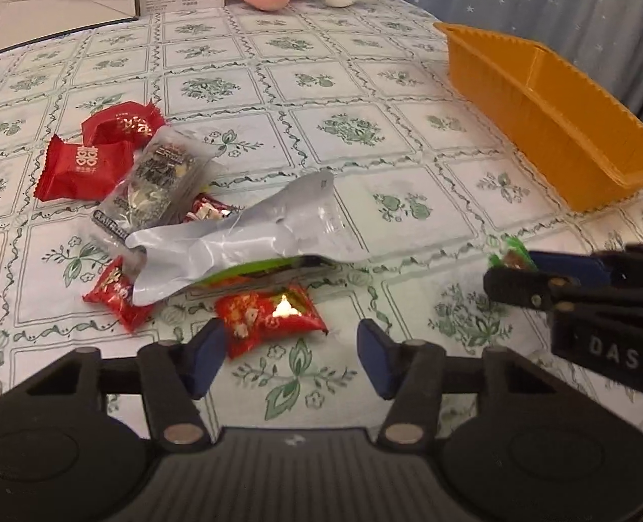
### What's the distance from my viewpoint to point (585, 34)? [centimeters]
Approximately 77.9 centimeters.

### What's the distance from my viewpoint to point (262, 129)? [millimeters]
About 276 millimeters.

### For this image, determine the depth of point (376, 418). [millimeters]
About 160 millimeters from the camera.

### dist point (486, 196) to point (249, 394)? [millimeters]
They're about 216 millimeters apart.

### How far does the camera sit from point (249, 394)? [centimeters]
About 15.9 centimeters.

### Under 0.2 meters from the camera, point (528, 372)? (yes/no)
Yes.

